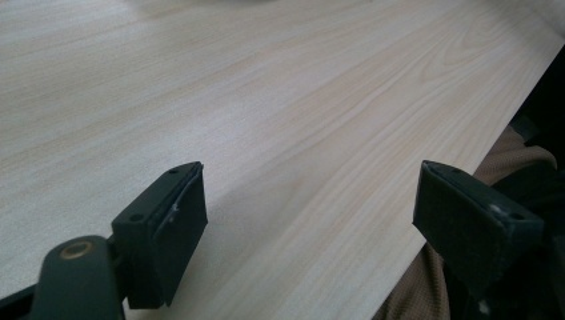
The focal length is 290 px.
the brown sleeve at (425, 286) camera distance = 231 mm
camera-to-surface at (485, 132) distance = 220 mm
closer to viewer the surface at (479, 196) vs the surface at (48, 70) = The surface at (479, 196)
Euclidean distance the brown sleeve at (425, 286) to the surface at (48, 70) = 281 mm
dist the surface at (336, 252) to the surface at (485, 132) = 165 mm
the surface at (336, 252) to the surface at (193, 239) depth separation = 53 mm
the surface at (544, 40) distance from viewpoint = 327 mm
